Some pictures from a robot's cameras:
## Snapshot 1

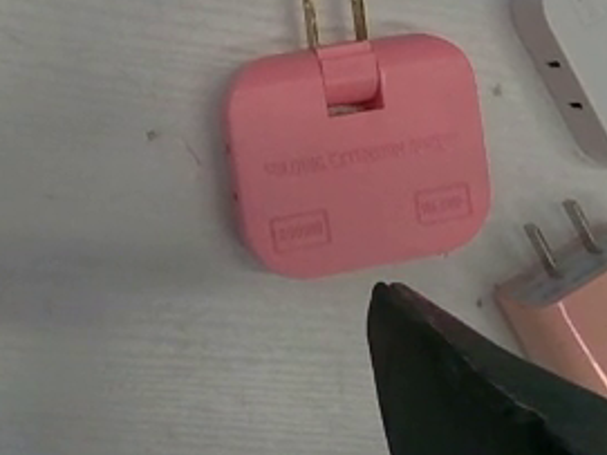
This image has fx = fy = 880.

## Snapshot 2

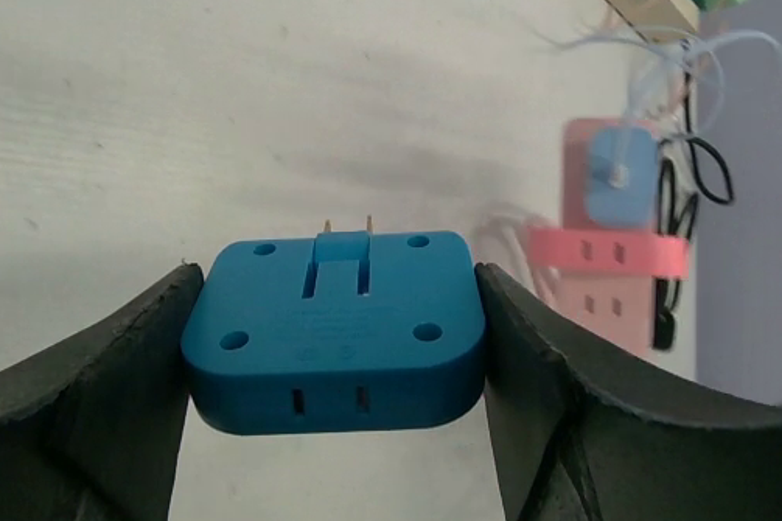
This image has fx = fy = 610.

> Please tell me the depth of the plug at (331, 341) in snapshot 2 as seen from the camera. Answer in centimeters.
about 11.6 cm
